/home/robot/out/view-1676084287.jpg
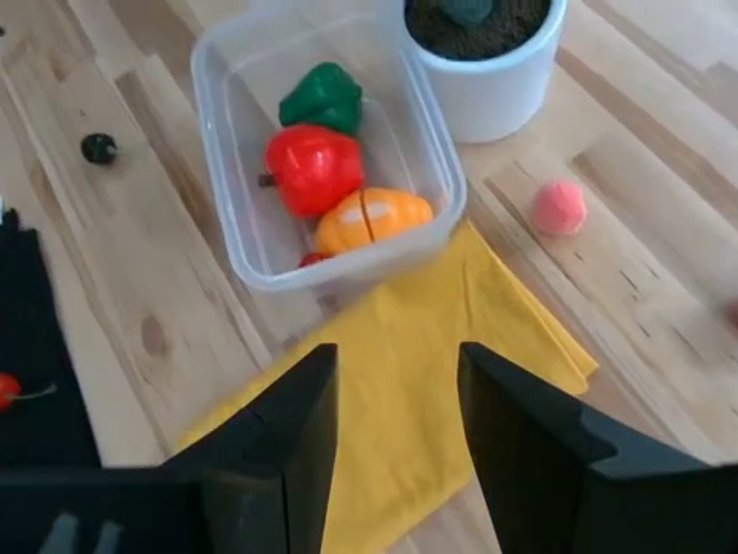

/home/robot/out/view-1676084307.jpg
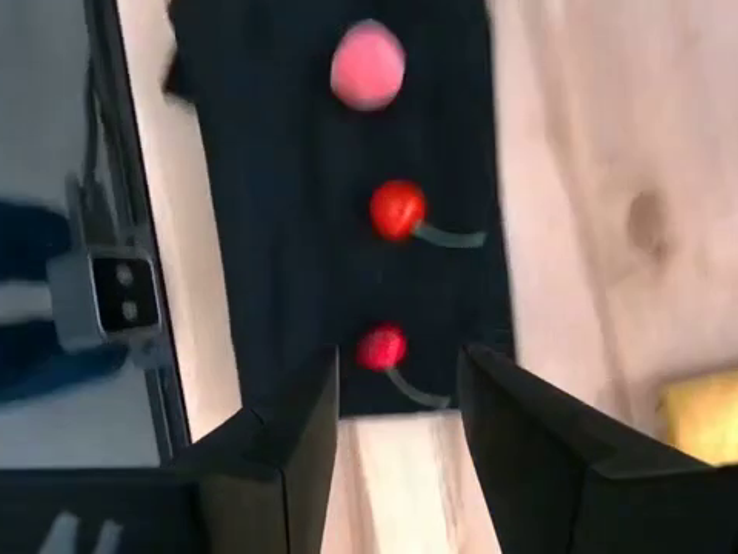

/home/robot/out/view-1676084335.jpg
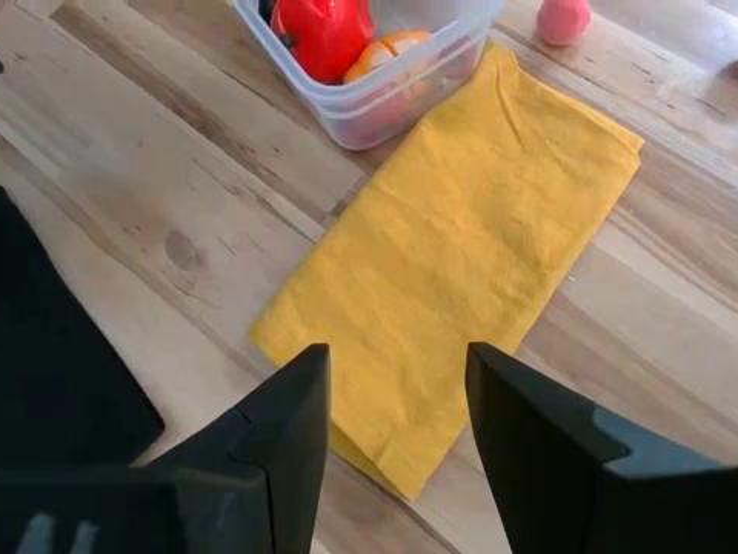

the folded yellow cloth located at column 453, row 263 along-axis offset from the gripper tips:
168 mm
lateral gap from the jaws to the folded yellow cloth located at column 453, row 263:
right 43 mm
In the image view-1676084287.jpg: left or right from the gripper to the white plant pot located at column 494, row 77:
right
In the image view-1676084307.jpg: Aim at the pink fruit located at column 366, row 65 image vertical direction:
up
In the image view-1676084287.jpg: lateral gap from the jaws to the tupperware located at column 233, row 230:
left 75 mm
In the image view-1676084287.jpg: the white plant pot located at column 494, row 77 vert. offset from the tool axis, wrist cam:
up 63 mm
